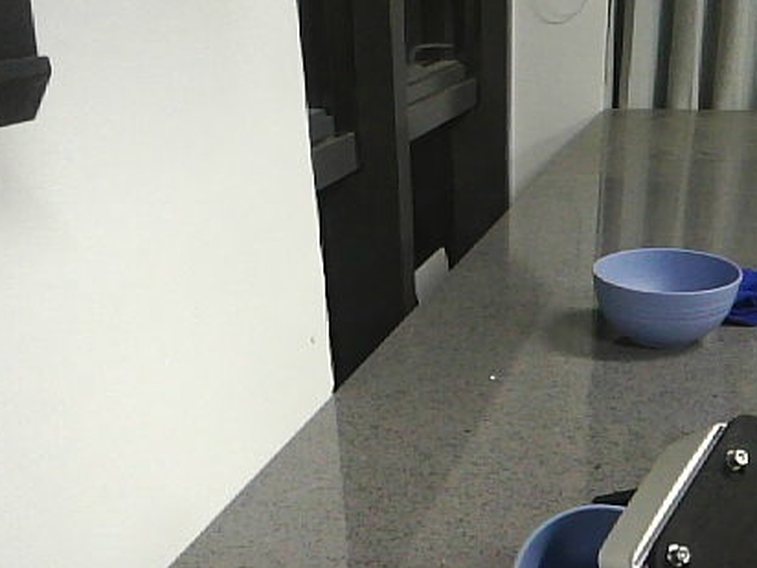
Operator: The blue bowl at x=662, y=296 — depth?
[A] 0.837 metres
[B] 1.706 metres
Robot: [A] 0.837 metres
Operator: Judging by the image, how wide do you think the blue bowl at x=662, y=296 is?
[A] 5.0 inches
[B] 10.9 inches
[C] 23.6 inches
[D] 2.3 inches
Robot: [A] 5.0 inches
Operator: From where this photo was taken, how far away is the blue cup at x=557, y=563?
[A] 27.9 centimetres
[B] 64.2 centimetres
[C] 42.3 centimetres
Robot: [C] 42.3 centimetres
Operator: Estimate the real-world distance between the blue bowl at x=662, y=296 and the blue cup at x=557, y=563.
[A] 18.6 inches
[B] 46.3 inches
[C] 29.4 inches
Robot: [A] 18.6 inches
